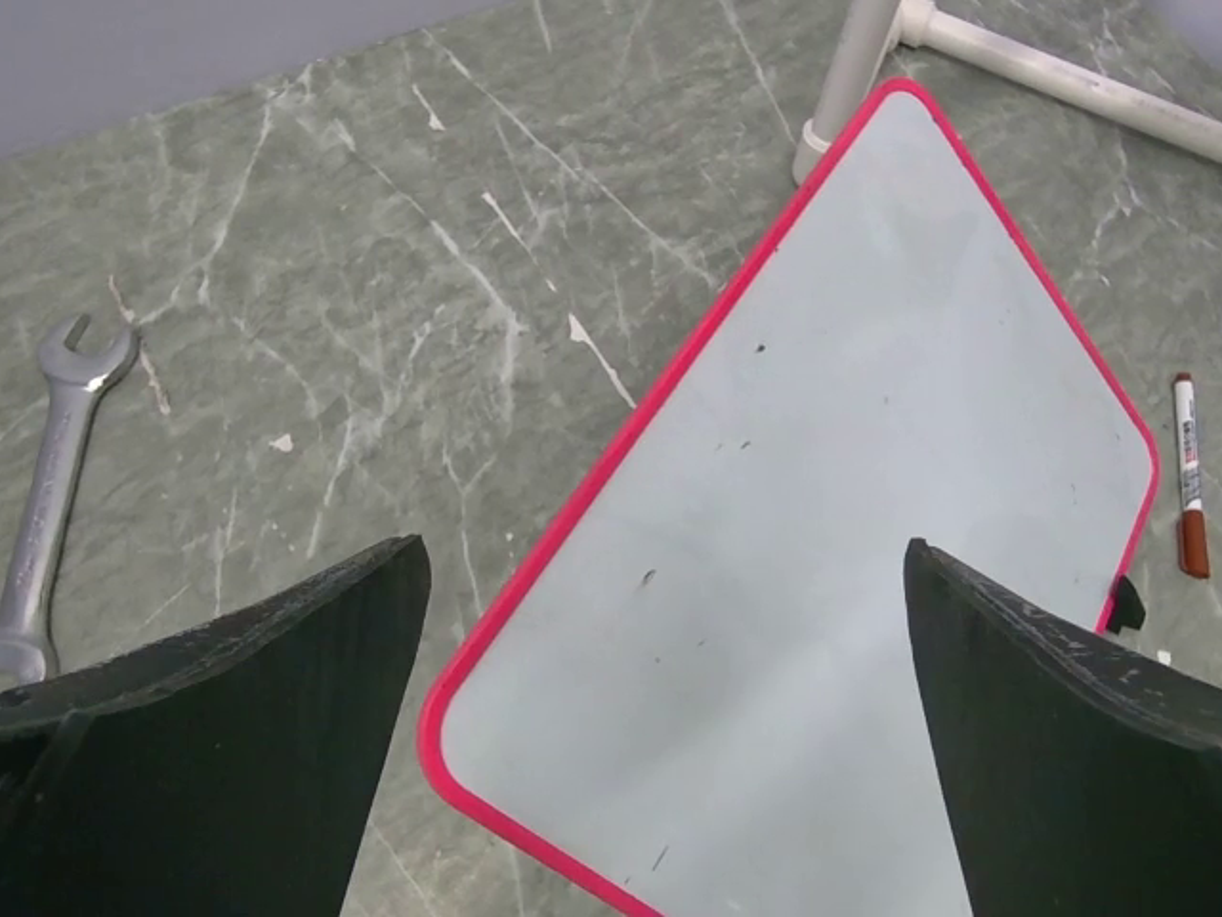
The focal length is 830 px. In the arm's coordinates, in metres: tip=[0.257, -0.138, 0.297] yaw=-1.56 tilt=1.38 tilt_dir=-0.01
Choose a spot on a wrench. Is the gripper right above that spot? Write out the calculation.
Wrench: at (16, 650)
Spot straight below the gripper: (629, 713)
Gap right in the picture ≈ -0.288 m
Gap up in the picture ≈ 0.046 m
Picture right, in the arm's axes = (cos(yaw), sin(yaw)) = (cos(-1.56), sin(-1.56)) = (0.011, -1.000)
Picture up, in the arm's axes = (-sin(yaw), cos(yaw)) = (1.000, 0.011)
Move = gap right × picture right + gap up × picture up = -0.288 × (0.011, -1.000) + 0.046 × (1.000, 0.011) = (0.043, 0.289) m
Target = tip + move = (0.257, -0.138) + (0.043, 0.289) = (0.300, 0.151) m
Distance to move = √(0.043² + 0.289²) = 0.292 m
Lined up (within 0.02 m)? 0.292 ≥ 0.02, so no
